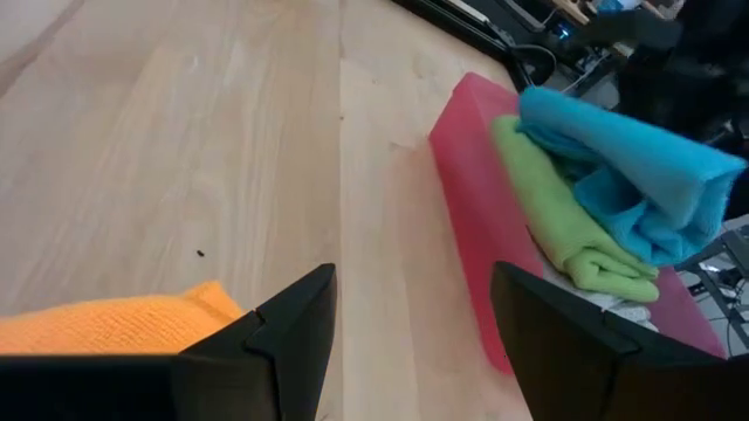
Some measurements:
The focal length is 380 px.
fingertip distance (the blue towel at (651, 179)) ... 18.0 centimeters.
